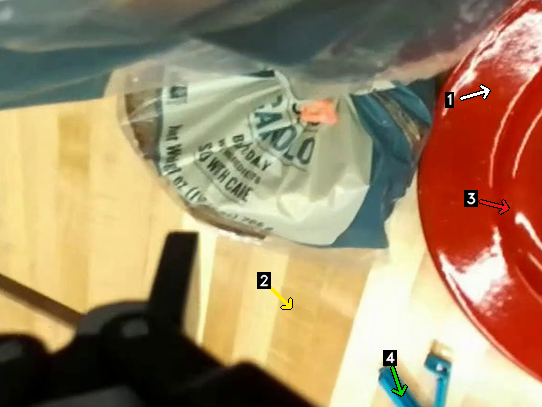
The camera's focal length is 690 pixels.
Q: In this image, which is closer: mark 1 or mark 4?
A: Mark 1, it seems.
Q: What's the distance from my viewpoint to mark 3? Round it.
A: Maybe 37 cm.
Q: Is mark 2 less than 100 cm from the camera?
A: yes
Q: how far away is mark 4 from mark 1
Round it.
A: That's roughly 22 cm.
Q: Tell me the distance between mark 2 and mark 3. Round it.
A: They're about 17 cm apart.
